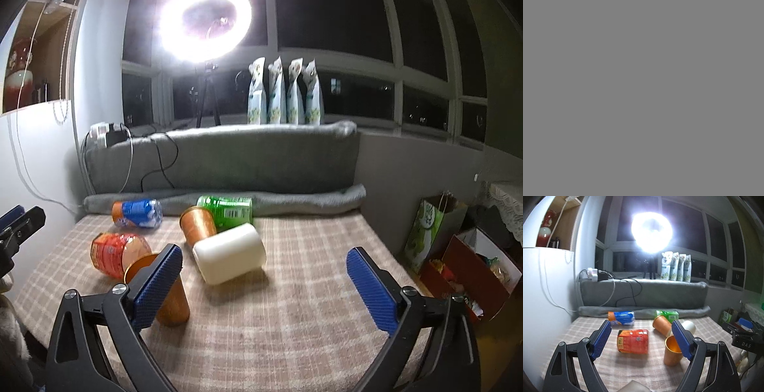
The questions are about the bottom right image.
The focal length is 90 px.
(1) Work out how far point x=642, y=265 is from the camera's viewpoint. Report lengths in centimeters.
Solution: 125.2 cm
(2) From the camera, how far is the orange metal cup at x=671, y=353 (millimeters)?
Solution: 189 mm
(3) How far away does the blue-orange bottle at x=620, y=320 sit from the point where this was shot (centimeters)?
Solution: 40.4 cm
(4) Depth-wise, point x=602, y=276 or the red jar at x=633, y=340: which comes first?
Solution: the red jar at x=633, y=340
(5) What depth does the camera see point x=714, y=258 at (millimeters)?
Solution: 1167 mm
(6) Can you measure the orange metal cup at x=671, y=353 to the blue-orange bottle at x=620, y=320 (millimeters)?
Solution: 274 mm
